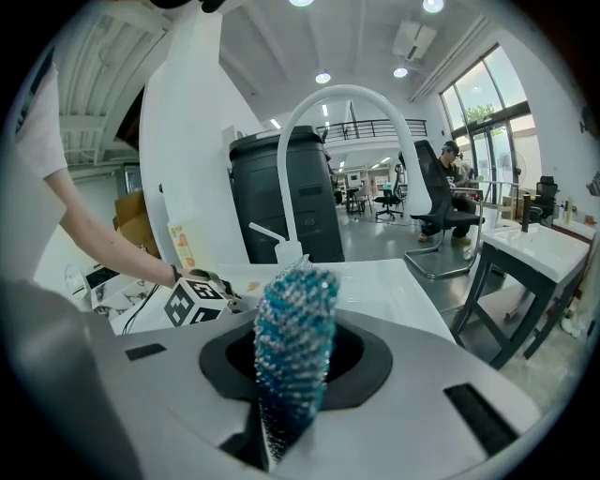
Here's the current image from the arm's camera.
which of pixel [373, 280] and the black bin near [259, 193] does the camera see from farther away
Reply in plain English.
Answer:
the black bin near [259, 193]
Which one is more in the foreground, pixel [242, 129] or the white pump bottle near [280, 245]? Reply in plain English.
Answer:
The white pump bottle near [280, 245], it seems.
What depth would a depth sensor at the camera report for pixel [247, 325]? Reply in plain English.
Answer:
7.0cm, roughly.
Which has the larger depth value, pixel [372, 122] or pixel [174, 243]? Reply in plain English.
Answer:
Pixel [372, 122], I'd say.
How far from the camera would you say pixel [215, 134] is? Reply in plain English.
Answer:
It's 53.7cm away.
